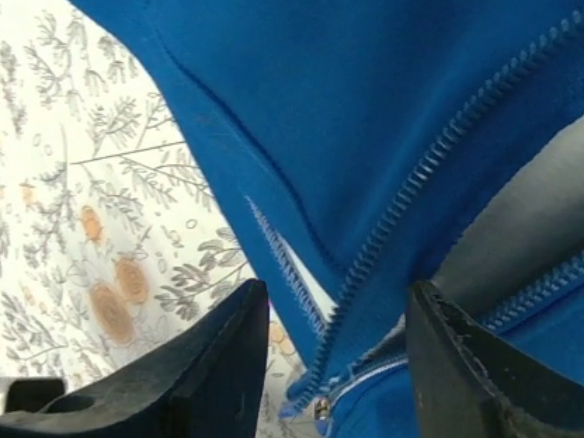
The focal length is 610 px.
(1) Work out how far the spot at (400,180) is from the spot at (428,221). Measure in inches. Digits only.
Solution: 0.6
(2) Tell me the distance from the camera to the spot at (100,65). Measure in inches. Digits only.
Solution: 11.2
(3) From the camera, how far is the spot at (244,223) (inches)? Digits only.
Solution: 9.4
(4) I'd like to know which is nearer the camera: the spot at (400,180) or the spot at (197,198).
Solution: spot at (400,180)
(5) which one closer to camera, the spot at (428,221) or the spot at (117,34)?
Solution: spot at (428,221)
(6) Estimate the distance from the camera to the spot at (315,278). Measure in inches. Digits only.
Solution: 8.4
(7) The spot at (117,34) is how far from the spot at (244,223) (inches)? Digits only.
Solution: 3.4
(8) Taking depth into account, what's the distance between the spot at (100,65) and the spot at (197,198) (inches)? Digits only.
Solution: 3.1
